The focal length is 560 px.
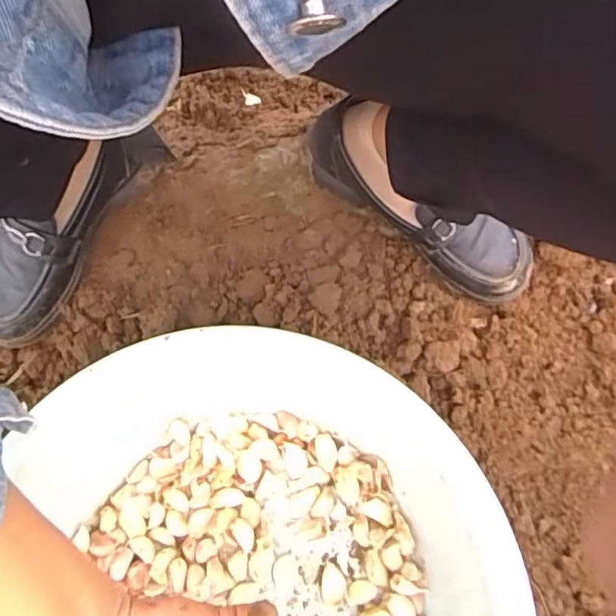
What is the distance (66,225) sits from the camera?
1.663 feet

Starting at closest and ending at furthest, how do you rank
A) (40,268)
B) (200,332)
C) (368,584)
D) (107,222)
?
(200,332) → (368,584) → (40,268) → (107,222)

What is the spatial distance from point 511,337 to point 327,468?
0.228 m

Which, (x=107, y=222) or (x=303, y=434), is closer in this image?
(x=303, y=434)

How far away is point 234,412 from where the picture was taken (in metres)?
0.460

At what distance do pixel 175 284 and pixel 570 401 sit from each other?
1.291 feet

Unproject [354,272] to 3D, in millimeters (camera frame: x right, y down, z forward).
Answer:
(46, -35, 556)

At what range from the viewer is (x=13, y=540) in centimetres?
27.6

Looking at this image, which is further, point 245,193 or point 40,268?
point 245,193

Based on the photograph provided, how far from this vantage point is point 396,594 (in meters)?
0.412

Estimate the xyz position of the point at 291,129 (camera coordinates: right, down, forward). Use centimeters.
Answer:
(-1.8, -20.0, 63.0)

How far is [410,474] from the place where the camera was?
16.27 inches

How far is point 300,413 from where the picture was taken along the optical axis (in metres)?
0.449

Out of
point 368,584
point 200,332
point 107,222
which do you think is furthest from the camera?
point 107,222

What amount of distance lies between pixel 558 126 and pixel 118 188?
0.420 meters

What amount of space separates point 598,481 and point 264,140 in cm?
46.7

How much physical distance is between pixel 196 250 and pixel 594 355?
404mm

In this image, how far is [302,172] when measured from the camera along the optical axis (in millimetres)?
590

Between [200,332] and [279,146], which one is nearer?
[200,332]

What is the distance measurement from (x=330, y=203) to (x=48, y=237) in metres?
0.268

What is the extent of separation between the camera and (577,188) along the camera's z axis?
0.790 ft

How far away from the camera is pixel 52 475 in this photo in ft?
1.388

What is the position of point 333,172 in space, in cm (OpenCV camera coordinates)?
(2.4, -12.6, 52.9)
